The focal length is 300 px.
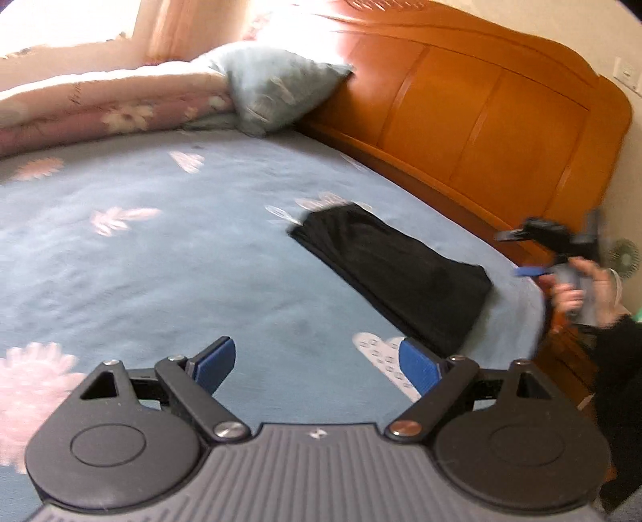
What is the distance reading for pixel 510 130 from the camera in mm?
582

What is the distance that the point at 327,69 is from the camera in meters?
0.870

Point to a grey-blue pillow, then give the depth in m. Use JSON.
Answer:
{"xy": [273, 88], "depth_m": 0.845}

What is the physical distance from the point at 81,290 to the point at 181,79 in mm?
825

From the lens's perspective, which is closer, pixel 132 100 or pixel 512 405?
pixel 512 405

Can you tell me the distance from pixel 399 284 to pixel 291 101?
30.33 inches

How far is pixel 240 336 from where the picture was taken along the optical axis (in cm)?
29.4

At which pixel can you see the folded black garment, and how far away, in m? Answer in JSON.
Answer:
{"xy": [395, 277], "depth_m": 0.405}

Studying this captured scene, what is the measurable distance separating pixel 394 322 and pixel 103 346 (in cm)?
33.2

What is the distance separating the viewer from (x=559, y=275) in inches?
13.57

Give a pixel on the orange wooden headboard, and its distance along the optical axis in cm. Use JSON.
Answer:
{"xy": [481, 116], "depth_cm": 62.8}

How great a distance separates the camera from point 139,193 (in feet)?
1.497

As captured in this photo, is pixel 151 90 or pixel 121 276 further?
pixel 151 90

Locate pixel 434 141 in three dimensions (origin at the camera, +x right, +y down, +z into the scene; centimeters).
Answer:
(32.7, -36.2, 73.5)

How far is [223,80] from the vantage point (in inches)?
34.03

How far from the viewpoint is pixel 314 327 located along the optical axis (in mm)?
332

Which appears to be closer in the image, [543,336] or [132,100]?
[543,336]

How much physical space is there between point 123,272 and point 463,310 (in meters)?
0.460

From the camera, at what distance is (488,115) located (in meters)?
0.615

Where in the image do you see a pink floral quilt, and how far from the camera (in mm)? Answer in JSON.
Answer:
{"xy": [104, 104], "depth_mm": 613}

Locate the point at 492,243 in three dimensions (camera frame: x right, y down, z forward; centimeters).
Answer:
(44.8, -7.1, 67.2)
